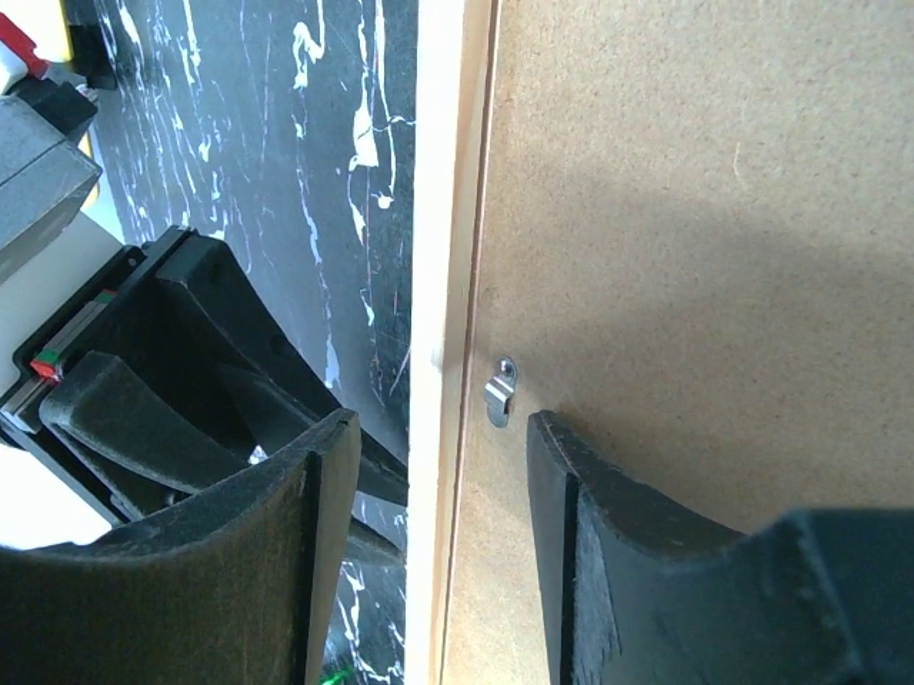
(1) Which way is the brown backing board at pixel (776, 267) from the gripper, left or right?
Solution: right
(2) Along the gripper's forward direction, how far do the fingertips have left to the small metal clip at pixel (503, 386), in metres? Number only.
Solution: 0.011
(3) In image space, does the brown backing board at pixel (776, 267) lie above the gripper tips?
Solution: yes
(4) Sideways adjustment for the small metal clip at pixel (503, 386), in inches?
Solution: right 0.6
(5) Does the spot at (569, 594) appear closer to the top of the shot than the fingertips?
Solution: no
